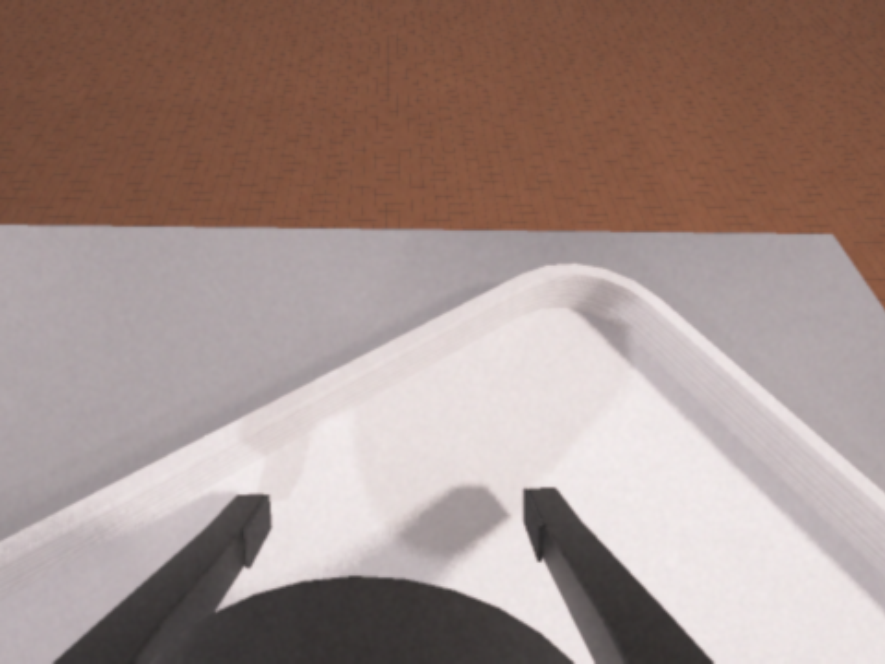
**Question:** Determine, in the wrist camera frame, whether the TCP must shift up or down to point straight at the point at (135, 364). Reply in plain English.
**Answer:** In my own camera frame, to point at the point at (135, 364) I have to go up.

**Question:** Are the gripper and the point at (39, 500) aligned to within 5 centimeters? Return a boolean.
**Answer:** False

**Question:** What's the remaining forward stroke to the point at (135, 364)? Reply in plain English.
**Answer:** Along the gripper's pointing direction, the point at (135, 364) lies ahead of the fingertips by 5.0 centimeters.

**Question:** the depth at the point at (39, 500)? Reply in plain English.
**Answer:** The distance between the camera and the point at (39, 500) comes out to 17.4 centimeters.

**Question:** Quick one: depth of the point at (384, 390)? Reply in plain English.
**Answer:** The image puts the point at (384, 390) at a depth of 20.0 centimeters.

